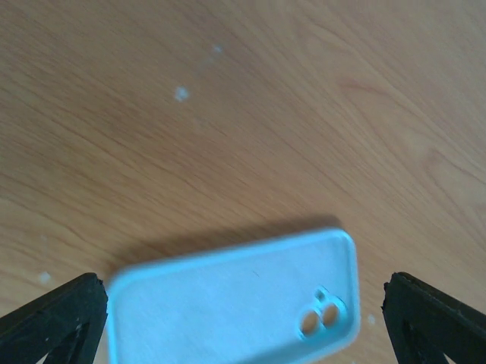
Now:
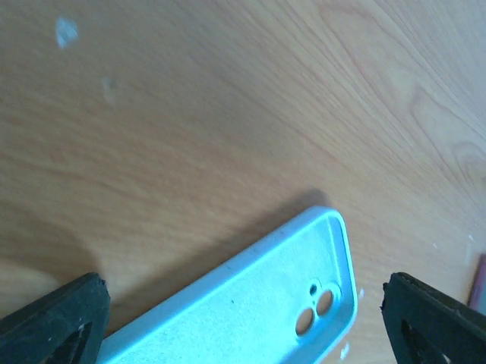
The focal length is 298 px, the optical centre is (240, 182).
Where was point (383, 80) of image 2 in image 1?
[398, 141]
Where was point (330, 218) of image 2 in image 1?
[340, 238]
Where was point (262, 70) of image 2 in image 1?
[294, 124]
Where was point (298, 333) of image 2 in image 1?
[302, 330]
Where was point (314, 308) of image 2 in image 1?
[319, 314]
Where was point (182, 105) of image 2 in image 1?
[238, 139]
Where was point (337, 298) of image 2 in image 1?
[341, 314]
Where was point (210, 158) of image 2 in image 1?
[251, 176]
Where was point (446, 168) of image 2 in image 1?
[470, 227]
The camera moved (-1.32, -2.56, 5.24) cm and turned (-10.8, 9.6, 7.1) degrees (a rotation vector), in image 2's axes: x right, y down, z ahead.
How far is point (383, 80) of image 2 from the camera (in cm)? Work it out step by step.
In image 1: (398, 141)
Lens distortion: small
With the camera's turn undone = (398, 141) rotated by (10.8, -9.6, -7.1) degrees = (335, 70)
Shift in x = 335 - 383 = -48 px
Pixels from centre = 335 - 240 = 95 px
Depth = (focal length * move right - pixels from centre * move ahead) / shift = (298 * (-1.32) - 95 * 5.24) / (-48) = (-393.36 - 497.8) / (-48) = -891.16 / (-48) = 18.6 cm
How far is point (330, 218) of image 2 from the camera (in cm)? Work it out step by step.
In image 1: (340, 238)
Lens distortion: small
With the camera's turn undone = (340, 238) rotated by (10.8, -9.6, -7.1) degrees = (288, 171)
Shift in y = 171 - 218 = -47 px
Pixels from centre = 171 - 182 = -11 px
Depth = (focal length * move down - pixels from centre * move ahead) / shift = (298 * (-2.56) - (-11) * 5.24) / (-47) = (-762.88 - (-57.64)) / (-47) = -705.24 / (-47) = 15.0 cm
